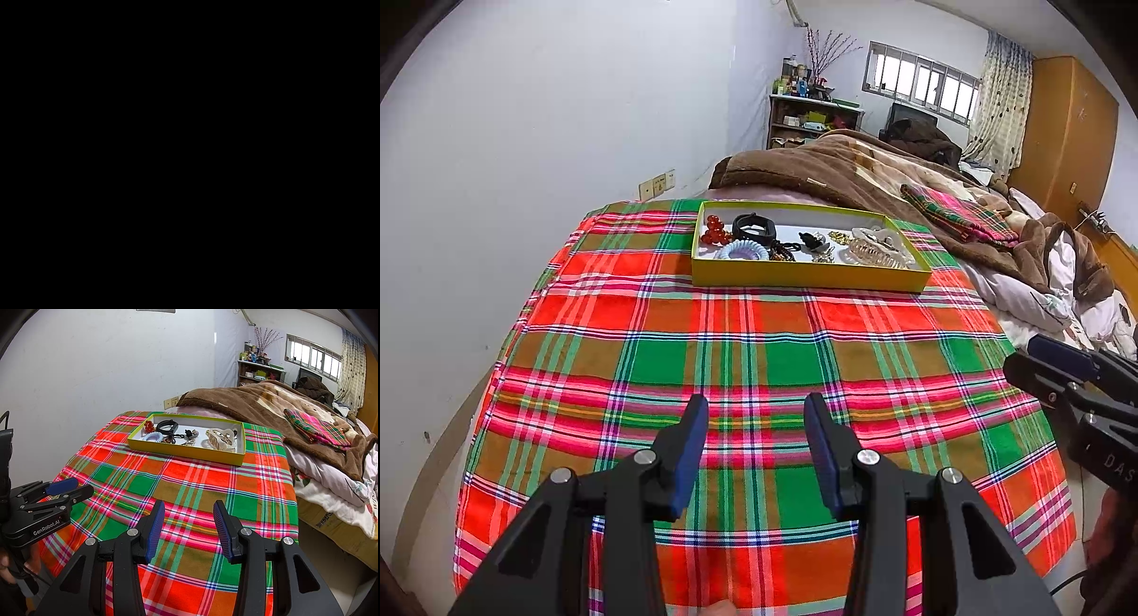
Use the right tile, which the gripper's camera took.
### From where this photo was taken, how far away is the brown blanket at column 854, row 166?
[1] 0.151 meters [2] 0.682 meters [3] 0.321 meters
2

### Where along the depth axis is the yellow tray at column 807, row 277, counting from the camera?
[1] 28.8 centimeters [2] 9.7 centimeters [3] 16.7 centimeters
1

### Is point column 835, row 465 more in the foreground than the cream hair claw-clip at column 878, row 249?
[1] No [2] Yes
2

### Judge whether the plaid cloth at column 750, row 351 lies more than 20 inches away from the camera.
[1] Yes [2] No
2

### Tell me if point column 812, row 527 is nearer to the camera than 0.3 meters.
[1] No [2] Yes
2

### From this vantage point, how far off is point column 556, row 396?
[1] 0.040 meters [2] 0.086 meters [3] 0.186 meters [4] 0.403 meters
3

